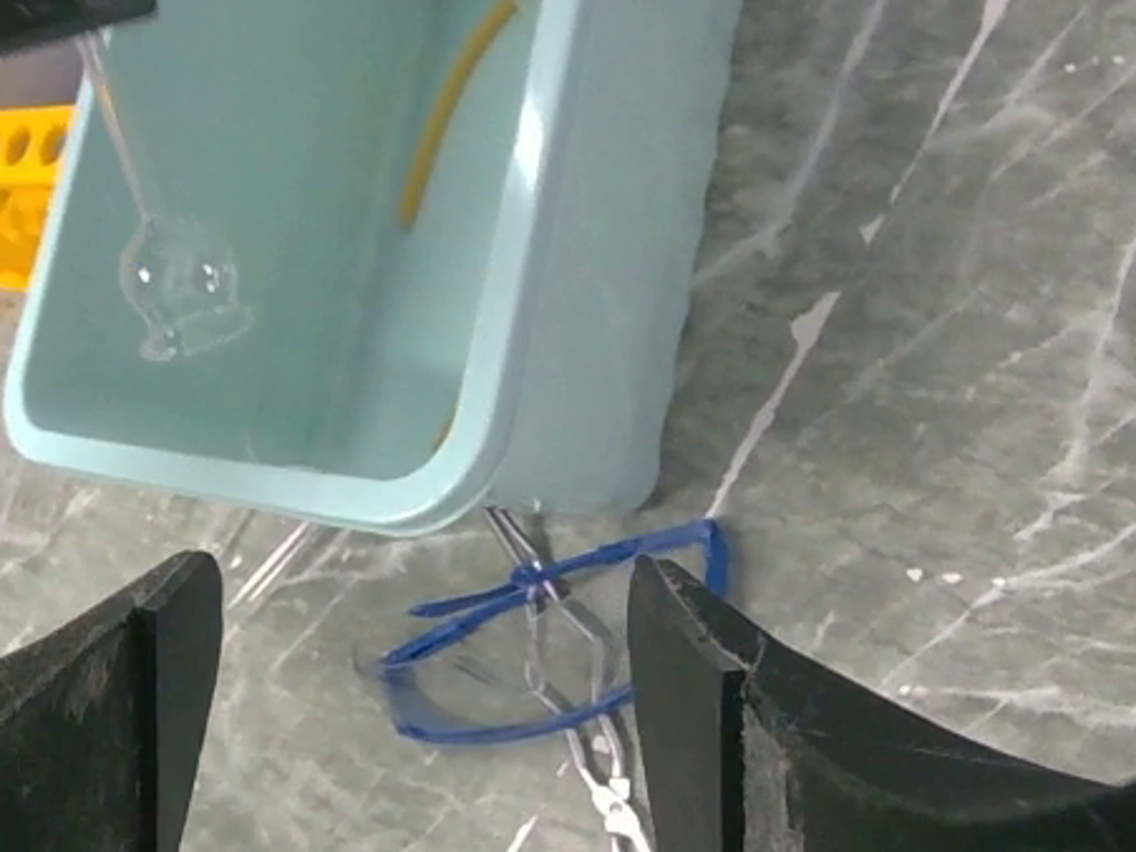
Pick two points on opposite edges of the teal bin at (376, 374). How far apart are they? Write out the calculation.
Physical size ~ 22.7 cm
Edges: (80, 103), (700, 215)
Apparent size = sqrt((700 - 80)**2 + (215 - 103)**2) = 630 px
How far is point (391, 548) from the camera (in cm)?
45.9
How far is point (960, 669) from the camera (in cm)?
32.5
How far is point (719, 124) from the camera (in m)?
0.400
